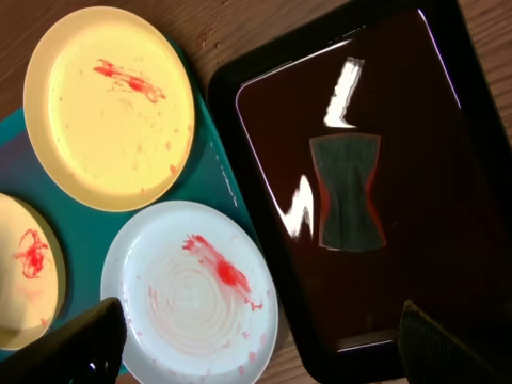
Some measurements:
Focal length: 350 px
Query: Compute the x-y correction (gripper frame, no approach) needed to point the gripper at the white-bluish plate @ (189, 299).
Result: Left 6.9 centimeters / down 16.1 centimeters
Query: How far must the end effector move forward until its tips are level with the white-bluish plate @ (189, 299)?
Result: 18.6 centimeters
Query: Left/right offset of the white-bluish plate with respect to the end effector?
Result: Left 6.9 centimeters
